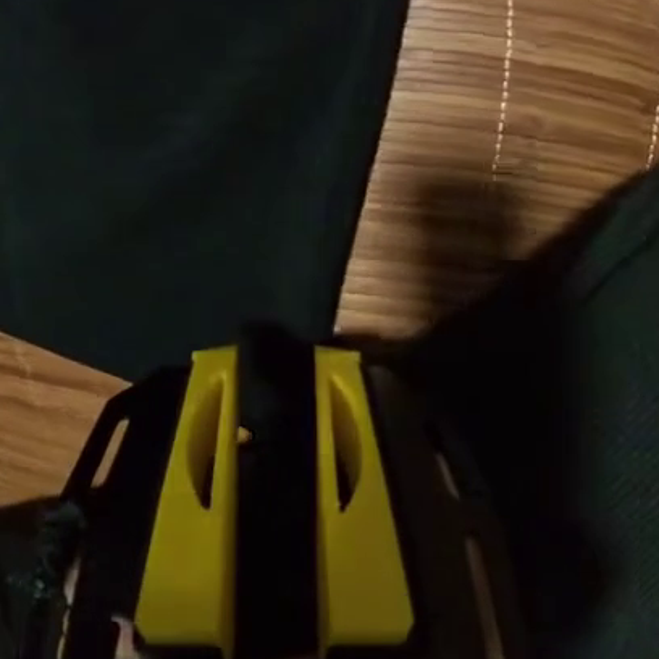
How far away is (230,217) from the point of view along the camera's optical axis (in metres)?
0.253

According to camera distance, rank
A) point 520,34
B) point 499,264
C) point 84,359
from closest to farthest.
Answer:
1. point 520,34
2. point 499,264
3. point 84,359

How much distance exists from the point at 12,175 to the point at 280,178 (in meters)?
0.197

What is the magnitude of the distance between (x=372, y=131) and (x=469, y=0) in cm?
8.7

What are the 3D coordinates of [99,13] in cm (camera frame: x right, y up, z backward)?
(-12.9, 19.2, -20.9)

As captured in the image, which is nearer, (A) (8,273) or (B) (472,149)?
(B) (472,149)

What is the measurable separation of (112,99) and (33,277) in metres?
0.145

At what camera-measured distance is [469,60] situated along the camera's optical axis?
205mm

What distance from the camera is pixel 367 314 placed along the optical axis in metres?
0.277

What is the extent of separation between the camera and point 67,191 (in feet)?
0.845

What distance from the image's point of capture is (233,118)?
9.02 inches

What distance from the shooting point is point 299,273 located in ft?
0.859

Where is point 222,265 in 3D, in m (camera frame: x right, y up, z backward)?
(-0.064, 0.039, -0.265)

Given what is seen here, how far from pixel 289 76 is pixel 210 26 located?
5.3 cm

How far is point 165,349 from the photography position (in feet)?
0.963

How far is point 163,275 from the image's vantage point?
273 millimetres

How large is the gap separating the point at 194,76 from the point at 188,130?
31mm

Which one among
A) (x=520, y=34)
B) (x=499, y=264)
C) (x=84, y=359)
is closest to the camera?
(x=520, y=34)

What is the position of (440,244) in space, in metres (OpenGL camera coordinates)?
(0.063, 0.048, -0.252)

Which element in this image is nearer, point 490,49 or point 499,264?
point 490,49

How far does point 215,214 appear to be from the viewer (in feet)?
0.831

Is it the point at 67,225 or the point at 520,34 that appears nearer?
the point at 520,34

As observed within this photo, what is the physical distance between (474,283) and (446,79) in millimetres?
113
